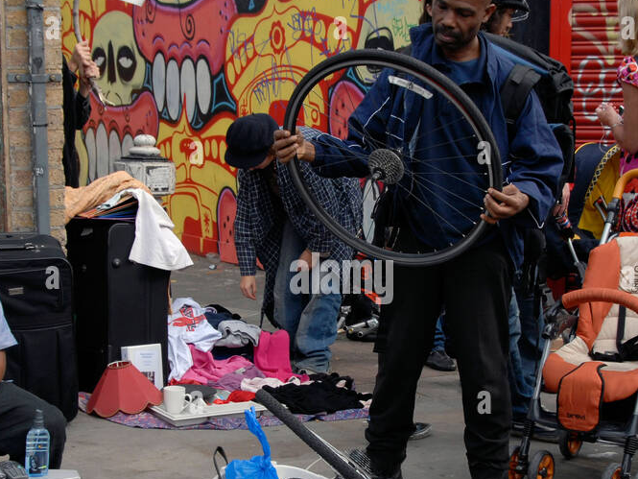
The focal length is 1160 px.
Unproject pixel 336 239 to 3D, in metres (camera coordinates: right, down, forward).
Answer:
(0.11, 0.00, 7.46)

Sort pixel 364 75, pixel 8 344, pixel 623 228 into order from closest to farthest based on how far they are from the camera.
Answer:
1. pixel 8 344
2. pixel 623 228
3. pixel 364 75

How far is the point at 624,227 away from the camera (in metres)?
6.14

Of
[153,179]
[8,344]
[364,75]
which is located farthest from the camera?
[364,75]

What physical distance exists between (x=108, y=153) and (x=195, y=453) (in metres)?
10.9

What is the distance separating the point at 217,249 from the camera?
1341 centimetres

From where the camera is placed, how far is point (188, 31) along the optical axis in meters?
14.0

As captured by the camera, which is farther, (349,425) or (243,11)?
(243,11)

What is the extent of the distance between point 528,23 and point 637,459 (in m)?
4.47

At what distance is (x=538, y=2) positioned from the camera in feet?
30.5

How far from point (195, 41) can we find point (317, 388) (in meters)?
7.70

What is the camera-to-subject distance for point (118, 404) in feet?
21.9

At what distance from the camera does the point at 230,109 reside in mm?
13114

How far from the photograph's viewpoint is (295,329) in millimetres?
7692

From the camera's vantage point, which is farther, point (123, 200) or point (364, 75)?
point (364, 75)

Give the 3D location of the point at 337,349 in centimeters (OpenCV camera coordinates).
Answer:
(14, 83, 866)

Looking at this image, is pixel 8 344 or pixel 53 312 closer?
pixel 8 344

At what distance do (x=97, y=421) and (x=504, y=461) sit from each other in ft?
8.77

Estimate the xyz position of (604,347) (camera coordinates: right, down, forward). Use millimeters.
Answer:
(1444, 547, 5796)

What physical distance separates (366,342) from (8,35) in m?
3.66

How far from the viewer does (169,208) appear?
14448 mm

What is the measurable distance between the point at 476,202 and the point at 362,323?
4310 millimetres

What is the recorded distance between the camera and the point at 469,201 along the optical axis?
15.9ft
